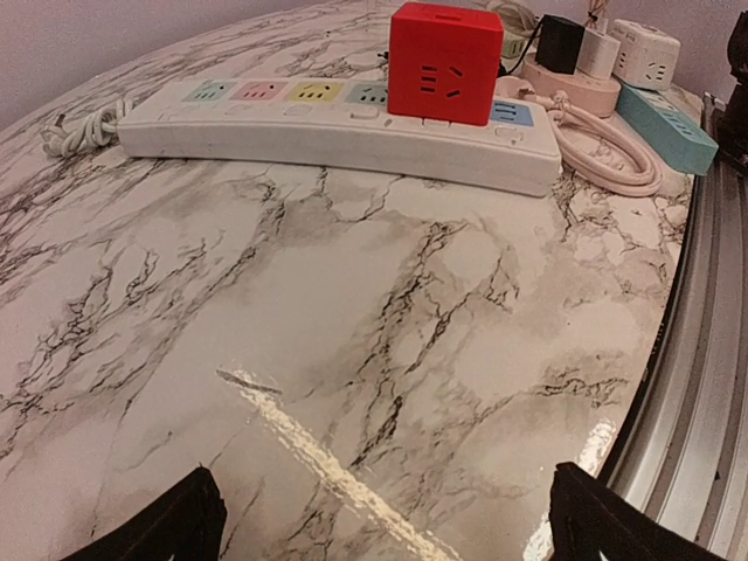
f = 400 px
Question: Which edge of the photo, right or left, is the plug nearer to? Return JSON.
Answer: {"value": "right"}

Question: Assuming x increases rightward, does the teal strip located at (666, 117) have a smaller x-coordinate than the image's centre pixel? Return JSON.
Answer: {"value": "no"}

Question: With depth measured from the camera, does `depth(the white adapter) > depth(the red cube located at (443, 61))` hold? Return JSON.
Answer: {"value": "yes"}

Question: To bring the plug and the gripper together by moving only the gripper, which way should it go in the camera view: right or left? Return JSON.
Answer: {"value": "right"}

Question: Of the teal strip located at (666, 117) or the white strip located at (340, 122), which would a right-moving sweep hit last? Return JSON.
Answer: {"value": "the teal strip"}

